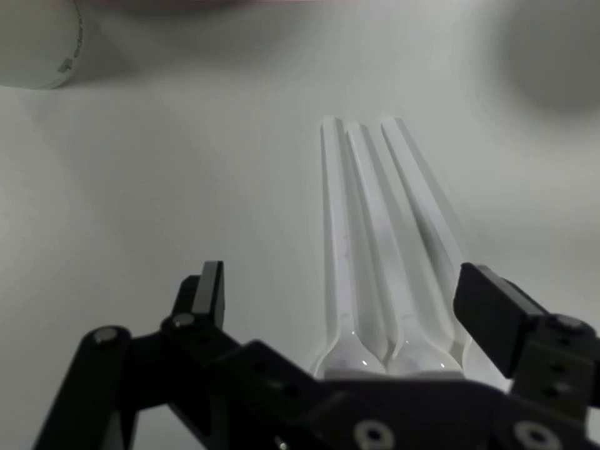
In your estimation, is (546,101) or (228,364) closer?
(228,364)

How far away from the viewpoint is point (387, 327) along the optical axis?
218mm

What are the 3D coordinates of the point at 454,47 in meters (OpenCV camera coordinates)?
(0.070, -0.082, 0.206)

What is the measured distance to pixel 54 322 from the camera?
8.72 inches

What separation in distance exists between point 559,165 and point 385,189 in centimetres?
7.9

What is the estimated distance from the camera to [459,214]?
0.703 ft

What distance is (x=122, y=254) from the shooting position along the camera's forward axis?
217 mm

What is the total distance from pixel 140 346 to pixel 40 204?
14.8cm

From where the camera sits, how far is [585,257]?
0.710ft

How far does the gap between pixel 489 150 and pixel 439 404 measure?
15.5cm

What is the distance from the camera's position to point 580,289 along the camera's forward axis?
218mm

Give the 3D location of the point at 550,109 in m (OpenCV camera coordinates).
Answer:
(0.113, -0.053, 0.209)

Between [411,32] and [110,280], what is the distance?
193 mm

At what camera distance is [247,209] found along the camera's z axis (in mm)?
214

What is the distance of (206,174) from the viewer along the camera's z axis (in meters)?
0.21

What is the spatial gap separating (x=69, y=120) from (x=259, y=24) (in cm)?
10.7

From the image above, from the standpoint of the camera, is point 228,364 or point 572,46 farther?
point 572,46

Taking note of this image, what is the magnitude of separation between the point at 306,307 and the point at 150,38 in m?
0.15

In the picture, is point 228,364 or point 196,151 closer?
point 228,364

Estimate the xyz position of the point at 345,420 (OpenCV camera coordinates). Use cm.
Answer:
(0.8, 3.4, 7.5)

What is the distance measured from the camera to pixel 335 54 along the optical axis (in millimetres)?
206
